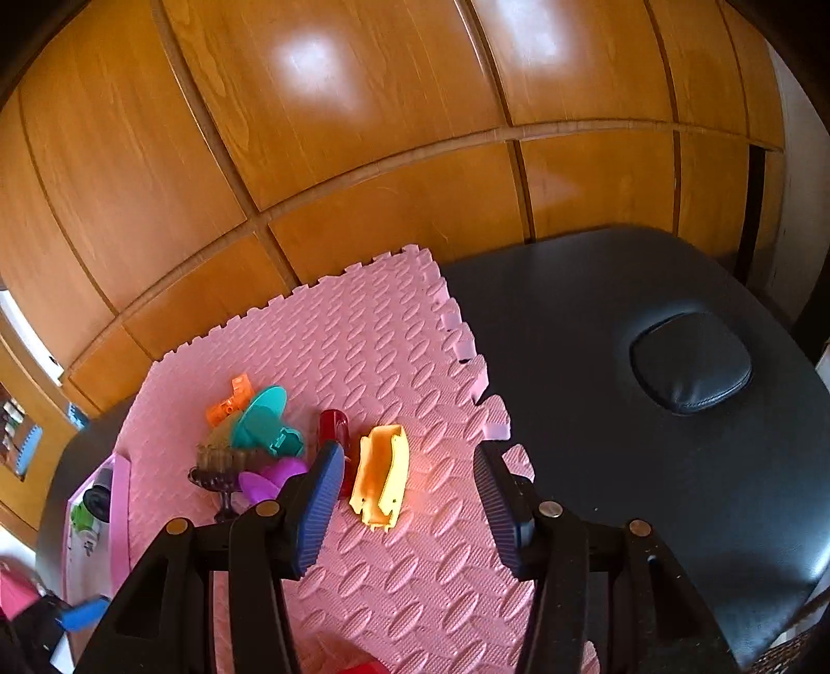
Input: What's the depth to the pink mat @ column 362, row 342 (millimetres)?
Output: roughly 333 mm
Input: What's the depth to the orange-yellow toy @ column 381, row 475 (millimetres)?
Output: roughly 199 mm
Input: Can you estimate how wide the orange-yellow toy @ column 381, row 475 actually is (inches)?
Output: roughly 1.3 in
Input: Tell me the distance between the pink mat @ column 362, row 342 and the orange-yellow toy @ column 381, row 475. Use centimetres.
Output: roughly 16.7 cm
